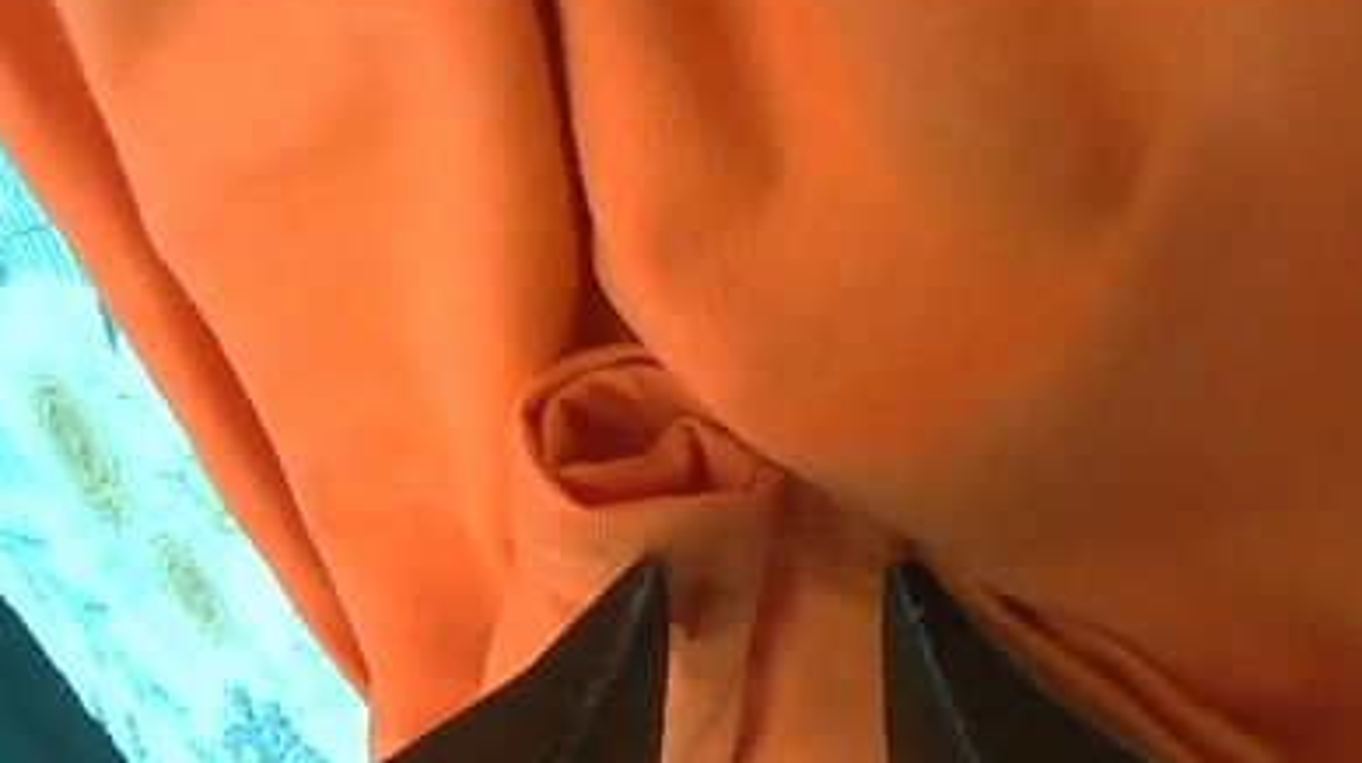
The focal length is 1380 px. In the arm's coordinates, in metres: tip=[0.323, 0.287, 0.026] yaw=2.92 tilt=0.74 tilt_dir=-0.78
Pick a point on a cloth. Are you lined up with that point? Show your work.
Cloth: at (1178, 99)
Spot straight below the gripper: (772, 591)
Offset right in the picture ≈ 0.037 m
Offset up in the picture ≈ 0.061 m
Picture right, in the arm's axes = (cos(yaw), sin(yaw)) = (cos(2.92), sin(2.92)) = (-0.976, 0.220)
Picture up, in the arm's axes = (-sin(yaw), cos(yaw)) = (-0.220, -0.976)
Move = offset right × picture right + offset up × picture up = 0.037 × (-0.976, 0.220) + 0.061 × (-0.220, -0.976) = (-0.050, -0.051) m
Goal = tip + move = (0.323, 0.287) + (-0.050, -0.051) = (0.273, 0.236) m
Distance to move = √((-0.050)² + (-0.051)²) = 0.071 m
Lined up (within 0.02 m)? 0.071 ≥ 0.02, so no
